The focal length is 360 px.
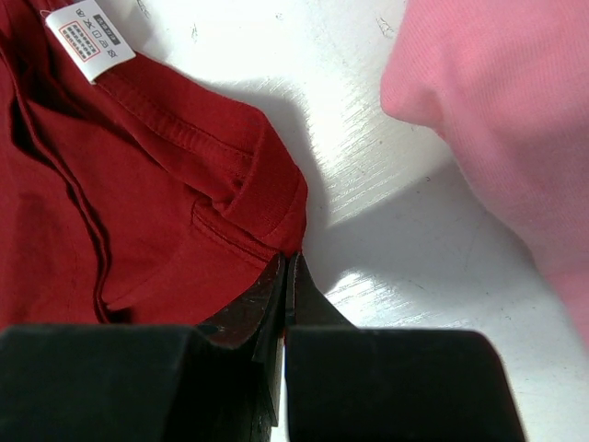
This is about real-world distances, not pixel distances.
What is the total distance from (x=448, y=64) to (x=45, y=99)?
184 mm

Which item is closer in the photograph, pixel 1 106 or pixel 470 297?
pixel 470 297

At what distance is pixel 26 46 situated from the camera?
0.165 metres

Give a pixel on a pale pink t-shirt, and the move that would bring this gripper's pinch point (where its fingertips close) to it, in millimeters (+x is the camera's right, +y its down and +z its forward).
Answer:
(497,110), offset (55, -46, -57)

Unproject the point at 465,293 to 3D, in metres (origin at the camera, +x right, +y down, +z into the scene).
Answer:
(0.061, 0.027, 0.133)

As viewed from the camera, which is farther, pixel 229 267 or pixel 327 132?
pixel 229 267

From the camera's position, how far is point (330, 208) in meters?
0.143

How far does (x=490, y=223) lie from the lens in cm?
12.2

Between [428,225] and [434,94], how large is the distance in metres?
0.053

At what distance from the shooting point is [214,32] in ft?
0.450

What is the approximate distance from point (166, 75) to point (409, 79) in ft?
0.339

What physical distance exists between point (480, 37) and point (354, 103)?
0.048 m

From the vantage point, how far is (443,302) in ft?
0.452

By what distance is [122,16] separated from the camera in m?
0.150

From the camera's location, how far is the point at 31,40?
0.164 meters

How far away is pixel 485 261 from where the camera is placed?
0.416 feet

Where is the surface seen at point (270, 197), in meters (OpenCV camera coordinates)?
(-0.012, -0.008, 0.141)

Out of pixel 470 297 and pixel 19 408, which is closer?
pixel 19 408
